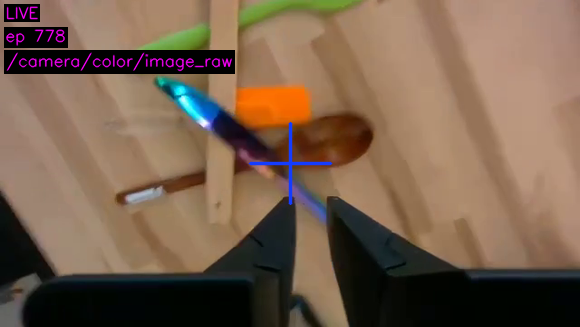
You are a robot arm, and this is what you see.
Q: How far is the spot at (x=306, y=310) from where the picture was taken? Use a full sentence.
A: From the lens, the spot at (x=306, y=310) is about 259 millimetres away.
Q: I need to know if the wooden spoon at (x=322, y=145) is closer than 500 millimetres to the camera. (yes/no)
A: Yes.
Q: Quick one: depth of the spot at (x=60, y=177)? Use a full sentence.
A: In this image, the depth of the spot at (x=60, y=177) is roughly 258 millimetres.
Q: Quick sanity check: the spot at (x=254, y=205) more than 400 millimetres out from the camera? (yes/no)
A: No.
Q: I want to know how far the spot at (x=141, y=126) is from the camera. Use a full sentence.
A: The distance from the camera to the spot at (x=141, y=126) is 244 millimetres.
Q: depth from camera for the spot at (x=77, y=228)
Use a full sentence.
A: Looking through the camera, the spot at (x=77, y=228) is about 266 millimetres away.
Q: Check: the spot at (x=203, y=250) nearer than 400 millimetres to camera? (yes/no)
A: Yes.
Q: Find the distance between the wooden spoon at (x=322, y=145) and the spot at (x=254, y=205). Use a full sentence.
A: Between the wooden spoon at (x=322, y=145) and the spot at (x=254, y=205), the distance is 77 millimetres.
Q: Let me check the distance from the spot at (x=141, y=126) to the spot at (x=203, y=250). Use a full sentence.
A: The distance from the spot at (x=141, y=126) to the spot at (x=203, y=250) is 118 millimetres.
